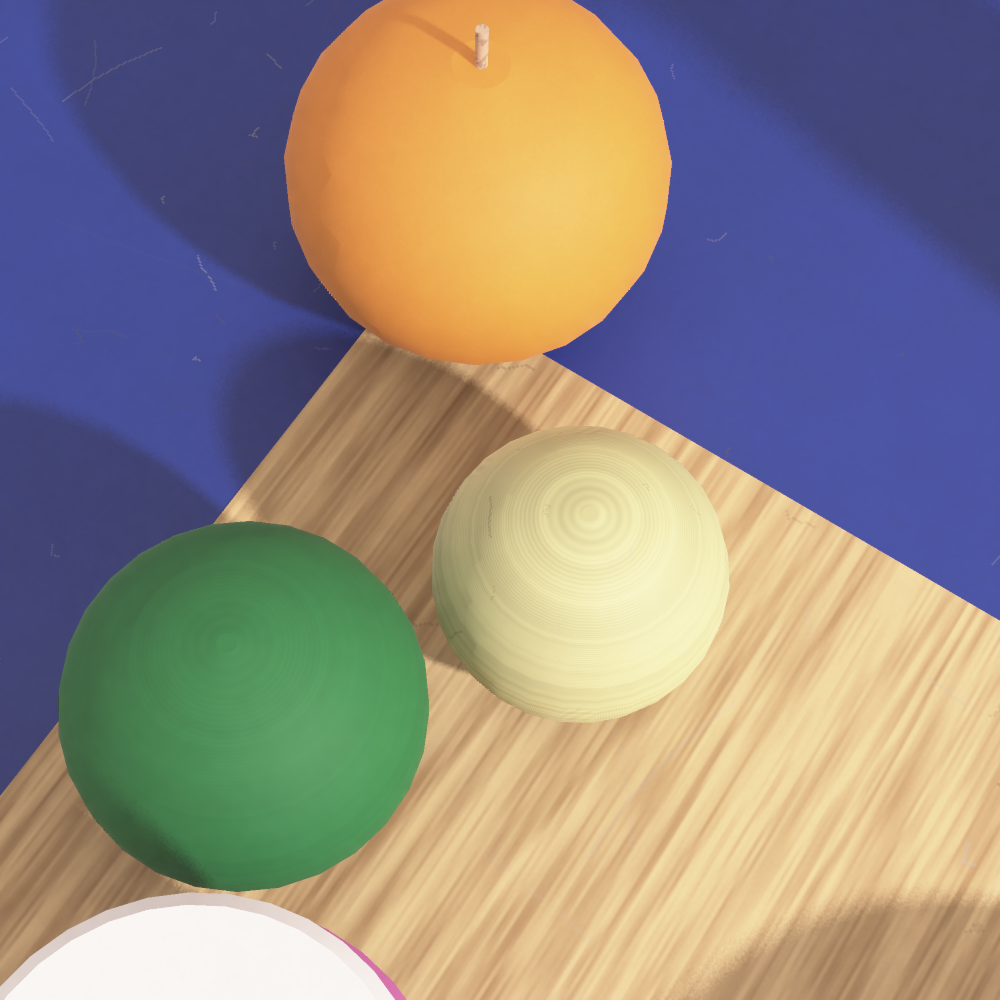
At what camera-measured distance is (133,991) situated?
0.23 metres

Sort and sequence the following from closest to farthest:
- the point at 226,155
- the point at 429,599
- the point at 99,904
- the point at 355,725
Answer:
1. the point at 355,725
2. the point at 99,904
3. the point at 429,599
4. the point at 226,155

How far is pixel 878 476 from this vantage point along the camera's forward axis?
0.40 metres

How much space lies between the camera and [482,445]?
15.85 inches

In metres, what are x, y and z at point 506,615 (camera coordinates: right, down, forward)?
(0.001, 0.021, 0.337)

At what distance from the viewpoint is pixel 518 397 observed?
407 millimetres

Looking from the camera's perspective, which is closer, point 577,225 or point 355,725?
point 355,725

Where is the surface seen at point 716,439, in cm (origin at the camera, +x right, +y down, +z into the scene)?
(4.6, -1.3, 40.5)

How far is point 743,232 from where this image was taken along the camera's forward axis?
0.43 metres

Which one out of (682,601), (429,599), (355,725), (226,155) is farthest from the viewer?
(226,155)

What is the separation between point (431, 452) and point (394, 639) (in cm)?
8.0

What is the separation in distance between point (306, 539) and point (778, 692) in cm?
10.7

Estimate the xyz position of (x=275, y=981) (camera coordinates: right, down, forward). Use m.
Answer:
(-0.028, 0.060, 0.234)

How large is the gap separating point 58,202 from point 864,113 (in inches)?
7.35

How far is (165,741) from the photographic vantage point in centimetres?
31.1

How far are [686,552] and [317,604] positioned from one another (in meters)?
0.07

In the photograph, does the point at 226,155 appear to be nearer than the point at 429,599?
No

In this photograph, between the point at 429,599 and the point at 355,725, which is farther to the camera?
the point at 429,599

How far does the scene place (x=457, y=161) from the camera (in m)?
0.35

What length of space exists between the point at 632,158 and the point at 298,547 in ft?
0.33

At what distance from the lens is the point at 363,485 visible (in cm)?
39.8

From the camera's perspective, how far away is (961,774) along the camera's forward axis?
1.233 feet
